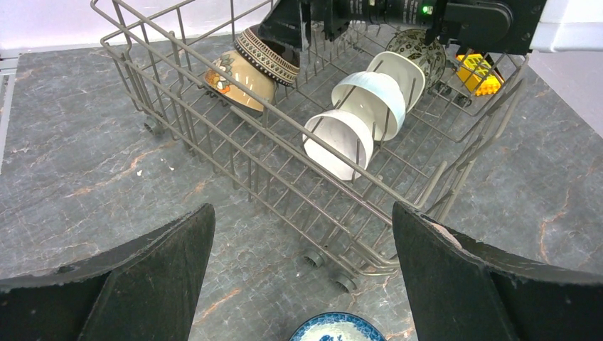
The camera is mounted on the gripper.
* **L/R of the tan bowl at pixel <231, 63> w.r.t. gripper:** left
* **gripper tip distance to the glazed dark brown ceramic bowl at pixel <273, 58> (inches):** 14.3
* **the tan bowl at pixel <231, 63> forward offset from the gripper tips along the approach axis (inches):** 12.7
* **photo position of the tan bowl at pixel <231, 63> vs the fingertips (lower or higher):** higher
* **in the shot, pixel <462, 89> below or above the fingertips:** above
